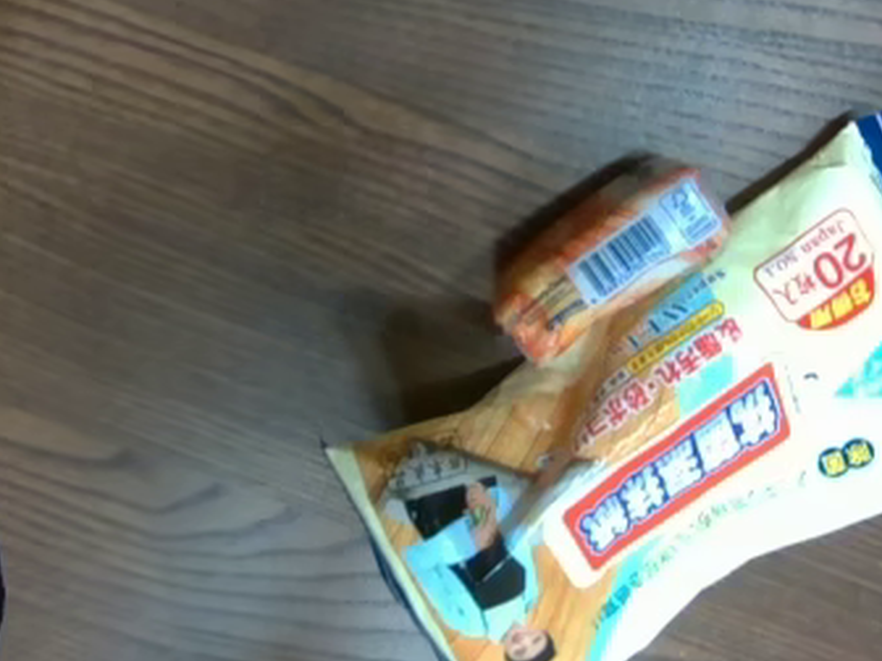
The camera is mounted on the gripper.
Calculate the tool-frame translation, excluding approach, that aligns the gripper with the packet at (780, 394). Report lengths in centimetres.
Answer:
Right 11.6cm and down 9.1cm.
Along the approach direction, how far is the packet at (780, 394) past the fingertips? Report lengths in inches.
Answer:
6.5in.
